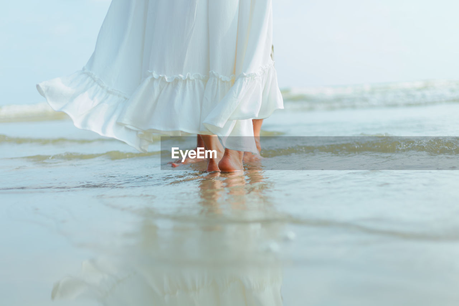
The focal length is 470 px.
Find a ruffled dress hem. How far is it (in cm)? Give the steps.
Position in the image: (169, 105)
Edges: (47, 101), (283, 107)
Apparent size = sqrt((283 - 47)^2 + (107 - 101)^2) = 236 px
Physical size ≈ 68.0 cm
Distance = focal length * physical size / apparent size = 470 * 68.0 / 236 = 135.4 cm
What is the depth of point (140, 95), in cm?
136.1
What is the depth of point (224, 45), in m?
1.343
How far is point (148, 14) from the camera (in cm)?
140.8
